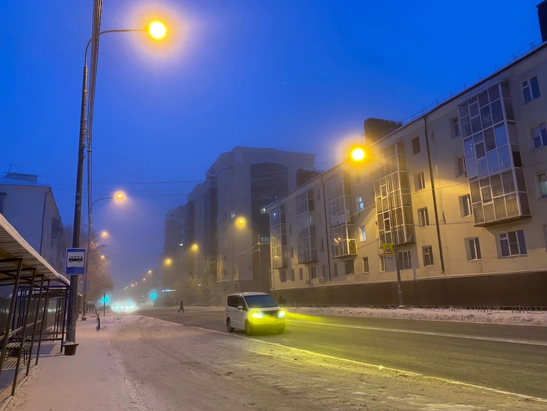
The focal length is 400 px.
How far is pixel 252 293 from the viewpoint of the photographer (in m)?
18.4

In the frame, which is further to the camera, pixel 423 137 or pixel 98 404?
pixel 423 137

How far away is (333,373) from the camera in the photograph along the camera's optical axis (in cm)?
832

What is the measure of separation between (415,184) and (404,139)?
4.02m

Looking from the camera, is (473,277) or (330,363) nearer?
(330,363)

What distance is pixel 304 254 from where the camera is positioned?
157 feet

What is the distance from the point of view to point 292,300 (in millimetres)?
51125

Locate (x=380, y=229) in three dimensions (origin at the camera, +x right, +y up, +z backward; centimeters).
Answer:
(931, -206, -3453)

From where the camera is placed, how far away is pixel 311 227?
156 ft

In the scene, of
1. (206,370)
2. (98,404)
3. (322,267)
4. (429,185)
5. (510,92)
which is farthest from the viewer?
(322,267)

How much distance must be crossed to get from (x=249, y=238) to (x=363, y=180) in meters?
41.9

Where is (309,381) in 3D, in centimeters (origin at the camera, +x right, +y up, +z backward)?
(69, -342, -771)

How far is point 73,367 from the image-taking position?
33.2ft

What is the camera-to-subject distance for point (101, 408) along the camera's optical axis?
620 cm

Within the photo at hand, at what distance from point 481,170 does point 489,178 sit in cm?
85

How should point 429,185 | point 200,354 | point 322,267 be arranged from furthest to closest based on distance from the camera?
point 322,267
point 429,185
point 200,354

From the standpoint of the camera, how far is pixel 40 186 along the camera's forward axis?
142ft

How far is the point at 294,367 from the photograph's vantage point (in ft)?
30.2

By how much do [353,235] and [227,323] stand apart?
2314cm

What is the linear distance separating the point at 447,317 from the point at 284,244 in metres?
34.3

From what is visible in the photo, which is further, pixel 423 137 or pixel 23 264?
pixel 423 137

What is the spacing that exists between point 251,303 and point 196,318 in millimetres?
16087

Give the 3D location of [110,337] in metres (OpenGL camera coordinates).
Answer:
(-7.85, -6.32, -19.05)
